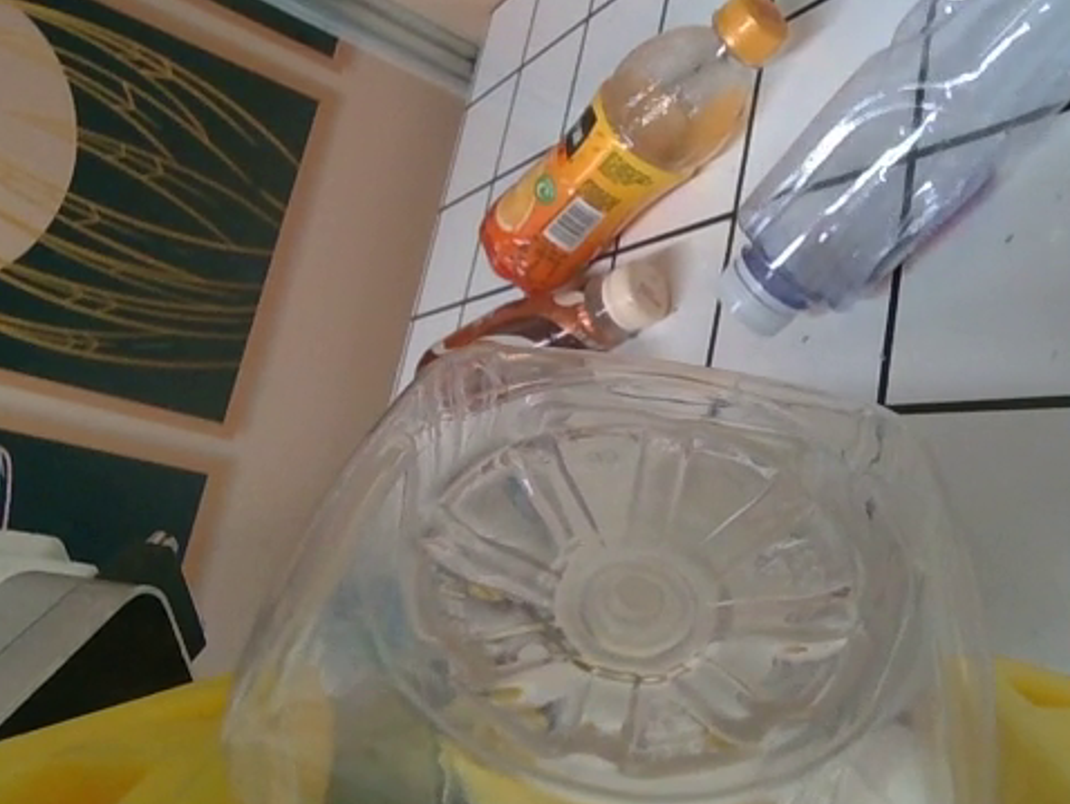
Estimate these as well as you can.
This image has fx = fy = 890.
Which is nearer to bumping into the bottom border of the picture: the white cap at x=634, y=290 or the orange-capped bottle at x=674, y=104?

the white cap

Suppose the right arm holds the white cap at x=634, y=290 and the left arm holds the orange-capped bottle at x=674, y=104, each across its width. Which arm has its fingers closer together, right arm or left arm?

right arm

